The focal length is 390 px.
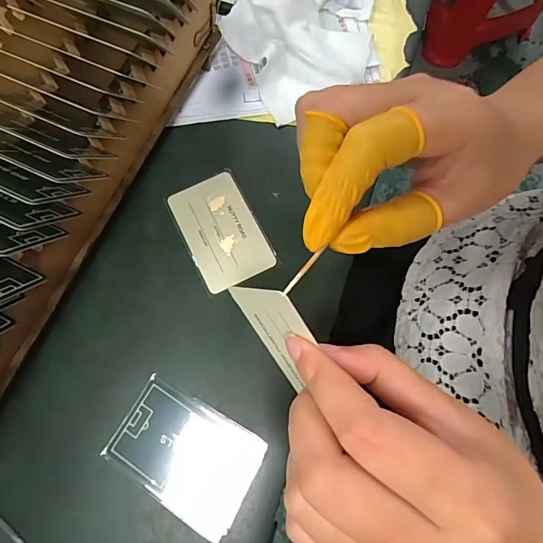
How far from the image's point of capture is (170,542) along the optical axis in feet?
0.820

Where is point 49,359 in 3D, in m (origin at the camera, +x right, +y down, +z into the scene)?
(-0.157, 0.061, 0.265)

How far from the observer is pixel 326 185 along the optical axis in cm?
16.0

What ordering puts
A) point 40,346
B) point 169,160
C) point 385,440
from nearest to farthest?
point 385,440 → point 40,346 → point 169,160

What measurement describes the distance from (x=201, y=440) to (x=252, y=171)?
19.7cm

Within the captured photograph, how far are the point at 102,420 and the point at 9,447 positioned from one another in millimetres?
61

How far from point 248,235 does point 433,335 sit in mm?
192

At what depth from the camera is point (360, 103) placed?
161 mm

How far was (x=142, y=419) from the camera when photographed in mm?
260

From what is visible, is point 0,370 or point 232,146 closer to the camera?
point 0,370

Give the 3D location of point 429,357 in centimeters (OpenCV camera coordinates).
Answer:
(13.2, 7.2, 37.1)

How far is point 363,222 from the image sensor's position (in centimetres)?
16.9

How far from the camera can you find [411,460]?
0.454 ft

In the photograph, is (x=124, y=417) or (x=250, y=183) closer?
(x=124, y=417)

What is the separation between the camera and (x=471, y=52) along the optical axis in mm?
1210

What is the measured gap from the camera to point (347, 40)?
13.09 inches

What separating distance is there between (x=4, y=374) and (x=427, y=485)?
0.238 m

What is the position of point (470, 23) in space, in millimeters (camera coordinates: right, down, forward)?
(554, -706, 1129)

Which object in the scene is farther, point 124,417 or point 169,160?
point 169,160

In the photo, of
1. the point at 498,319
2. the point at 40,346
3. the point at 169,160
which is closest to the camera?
the point at 40,346

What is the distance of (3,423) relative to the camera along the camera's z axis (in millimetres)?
251

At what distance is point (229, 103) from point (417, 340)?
0.268 m

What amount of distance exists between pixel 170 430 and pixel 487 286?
27.9cm
